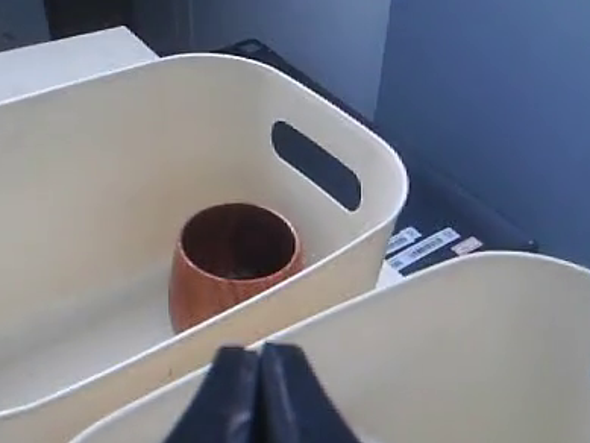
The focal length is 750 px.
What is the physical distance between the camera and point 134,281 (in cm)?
46.3

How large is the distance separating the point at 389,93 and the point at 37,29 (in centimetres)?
77.6

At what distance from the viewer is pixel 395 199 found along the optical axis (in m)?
0.343

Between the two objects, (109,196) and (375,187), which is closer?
(375,187)

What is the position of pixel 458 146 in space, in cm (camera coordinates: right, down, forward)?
(20.5, -9.4, 94.5)

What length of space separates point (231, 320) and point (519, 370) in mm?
146

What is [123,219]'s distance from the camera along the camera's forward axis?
43.9 cm

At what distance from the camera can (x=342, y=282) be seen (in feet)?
1.017

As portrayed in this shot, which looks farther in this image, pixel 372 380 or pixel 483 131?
pixel 483 131

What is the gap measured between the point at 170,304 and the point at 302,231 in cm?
8.6

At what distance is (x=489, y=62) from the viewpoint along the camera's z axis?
0.851 meters

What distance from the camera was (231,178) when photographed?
45.5 cm

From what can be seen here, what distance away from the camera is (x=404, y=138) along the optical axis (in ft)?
3.401

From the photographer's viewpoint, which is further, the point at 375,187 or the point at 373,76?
the point at 373,76

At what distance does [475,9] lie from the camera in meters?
0.839

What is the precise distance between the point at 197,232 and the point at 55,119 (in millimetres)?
95

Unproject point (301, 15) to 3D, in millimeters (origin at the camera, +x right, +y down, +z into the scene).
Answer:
(10, -326, 1179)

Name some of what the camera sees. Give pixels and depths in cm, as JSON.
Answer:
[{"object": "wooden cup", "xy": [235, 266], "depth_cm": 42.3}]
